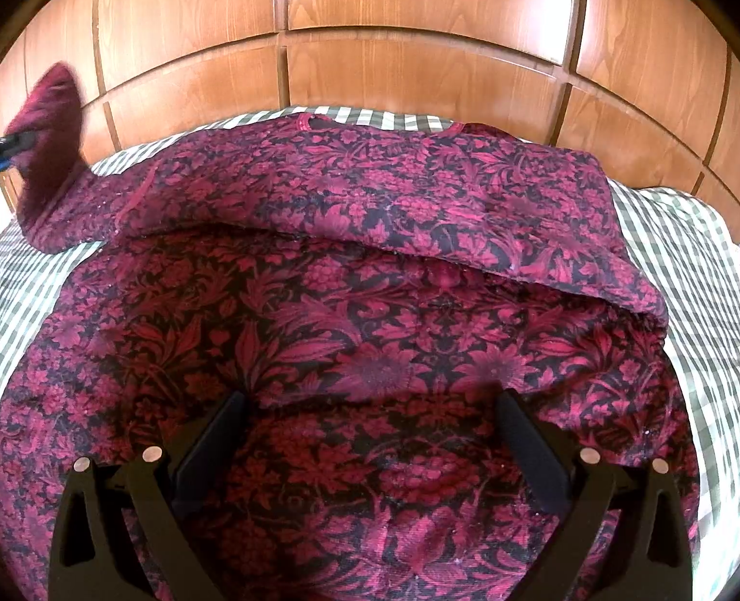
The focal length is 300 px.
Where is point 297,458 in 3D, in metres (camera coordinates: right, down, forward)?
(-0.023, 0.050, 0.082)

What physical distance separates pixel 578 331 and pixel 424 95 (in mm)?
366

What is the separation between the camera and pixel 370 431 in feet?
0.291

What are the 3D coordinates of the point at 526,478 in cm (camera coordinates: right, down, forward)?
(4.9, 5.5, 7.1)

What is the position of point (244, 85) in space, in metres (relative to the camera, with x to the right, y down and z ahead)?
(-0.182, -0.316, 0.323)

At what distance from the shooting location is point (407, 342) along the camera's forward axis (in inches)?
4.17

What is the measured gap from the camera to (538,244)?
113mm

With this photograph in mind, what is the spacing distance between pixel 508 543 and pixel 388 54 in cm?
45.7

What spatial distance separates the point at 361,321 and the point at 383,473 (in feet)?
0.180

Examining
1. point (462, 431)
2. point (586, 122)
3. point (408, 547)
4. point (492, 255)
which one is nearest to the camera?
point (408, 547)

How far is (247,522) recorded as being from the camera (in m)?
0.067

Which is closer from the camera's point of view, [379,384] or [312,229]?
[379,384]

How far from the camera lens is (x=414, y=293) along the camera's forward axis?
0.386ft

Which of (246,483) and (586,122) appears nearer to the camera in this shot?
(246,483)

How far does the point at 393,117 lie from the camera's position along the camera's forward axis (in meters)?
0.321

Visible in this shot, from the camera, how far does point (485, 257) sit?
4.47 inches

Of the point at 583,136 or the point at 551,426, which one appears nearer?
the point at 551,426

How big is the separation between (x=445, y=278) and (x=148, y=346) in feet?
0.427

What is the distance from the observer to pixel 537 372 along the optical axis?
99mm

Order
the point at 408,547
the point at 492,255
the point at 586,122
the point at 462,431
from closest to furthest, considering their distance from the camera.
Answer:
the point at 408,547, the point at 462,431, the point at 492,255, the point at 586,122

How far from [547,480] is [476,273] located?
0.088 metres

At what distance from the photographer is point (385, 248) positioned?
125 millimetres

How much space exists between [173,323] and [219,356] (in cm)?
2.9
